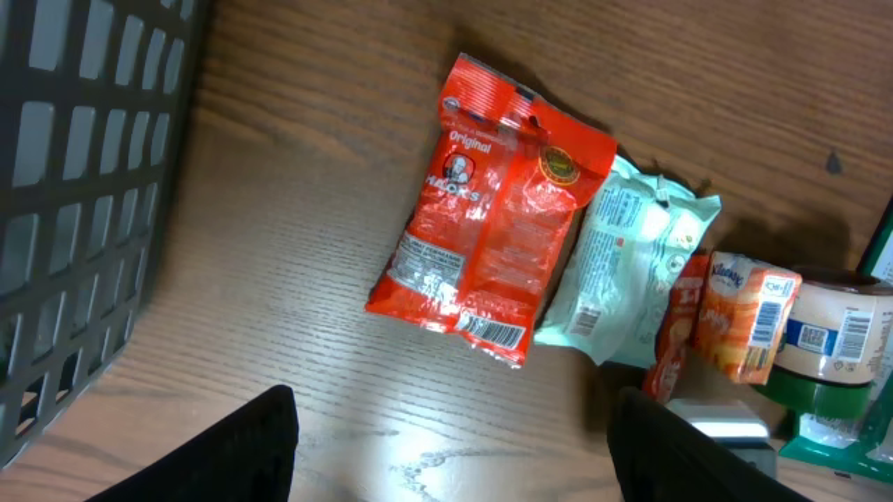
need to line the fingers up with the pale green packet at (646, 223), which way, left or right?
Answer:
right
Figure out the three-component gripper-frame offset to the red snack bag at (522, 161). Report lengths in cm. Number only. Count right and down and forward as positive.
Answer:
(4.2, -0.4, 18.5)
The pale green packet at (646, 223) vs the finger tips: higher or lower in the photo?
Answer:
higher
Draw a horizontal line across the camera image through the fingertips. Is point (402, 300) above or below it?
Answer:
above
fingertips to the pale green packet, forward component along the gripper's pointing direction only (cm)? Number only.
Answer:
19.0
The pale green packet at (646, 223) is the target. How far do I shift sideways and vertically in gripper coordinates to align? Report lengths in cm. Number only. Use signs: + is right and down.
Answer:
(12.3, 3.6)
